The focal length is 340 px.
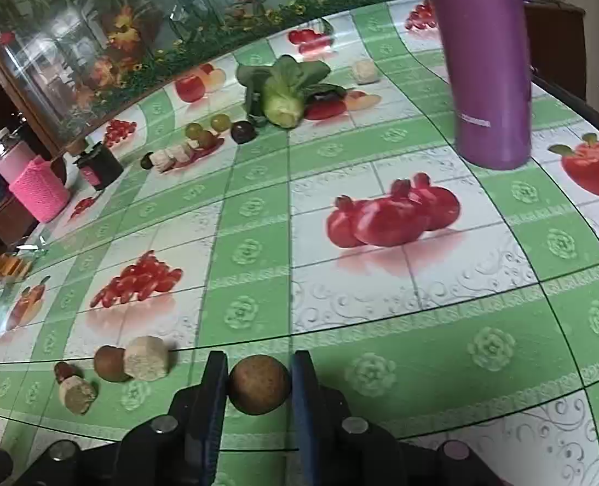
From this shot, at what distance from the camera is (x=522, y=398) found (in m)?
0.11

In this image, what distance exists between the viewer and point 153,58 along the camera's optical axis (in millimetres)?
1102

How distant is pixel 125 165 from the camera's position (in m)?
0.48

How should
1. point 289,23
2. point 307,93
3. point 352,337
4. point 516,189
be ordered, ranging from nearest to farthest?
point 352,337, point 516,189, point 307,93, point 289,23

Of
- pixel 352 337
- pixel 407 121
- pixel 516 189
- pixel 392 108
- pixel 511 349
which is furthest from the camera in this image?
pixel 392 108

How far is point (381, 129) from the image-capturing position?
0.944 feet

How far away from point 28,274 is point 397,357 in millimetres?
460

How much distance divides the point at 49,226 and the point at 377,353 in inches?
21.26

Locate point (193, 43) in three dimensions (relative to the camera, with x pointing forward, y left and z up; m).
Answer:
(1.087, 0.374, 0.782)

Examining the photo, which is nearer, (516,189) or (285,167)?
(516,189)

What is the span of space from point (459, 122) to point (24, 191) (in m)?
0.59

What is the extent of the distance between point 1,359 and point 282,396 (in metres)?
0.34

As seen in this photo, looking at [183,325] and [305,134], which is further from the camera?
[305,134]

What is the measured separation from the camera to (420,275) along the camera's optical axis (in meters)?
0.17

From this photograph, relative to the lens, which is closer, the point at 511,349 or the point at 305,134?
the point at 511,349

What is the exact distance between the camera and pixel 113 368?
164 mm

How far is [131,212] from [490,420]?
1.194 ft

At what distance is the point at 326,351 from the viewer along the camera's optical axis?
15.4 centimetres

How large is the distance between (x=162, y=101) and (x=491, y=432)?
1.972 ft

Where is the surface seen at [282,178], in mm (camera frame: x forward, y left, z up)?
(276, 14, 53)

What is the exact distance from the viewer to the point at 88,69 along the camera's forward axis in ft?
3.40

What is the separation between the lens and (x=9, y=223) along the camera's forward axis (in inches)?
47.59

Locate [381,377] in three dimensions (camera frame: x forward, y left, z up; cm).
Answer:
(13.6, -3.7, -5.7)
